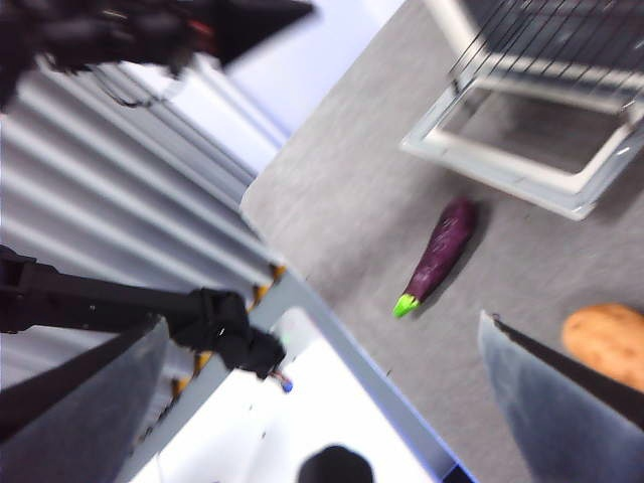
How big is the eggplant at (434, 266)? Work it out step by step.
True size ≈ 14.9 cm
Edges: (413, 310), (469, 200)
Size in pixels = √((469 − 413)² + (310 − 200)²) = 123 px
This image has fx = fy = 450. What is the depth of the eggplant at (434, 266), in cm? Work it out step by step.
Distance from the camera = focal length × true size ÷ size in pixels = 450 × 14.9 ÷ 123 = 54.5 cm
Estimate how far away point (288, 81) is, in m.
1.545
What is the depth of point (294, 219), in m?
0.801
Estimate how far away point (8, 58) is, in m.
0.338
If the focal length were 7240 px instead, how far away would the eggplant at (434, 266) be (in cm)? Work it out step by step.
Distance from the camera = focal length × true size ÷ size in pixels = 7240 × 14.9 ÷ 123 = 877.0 cm
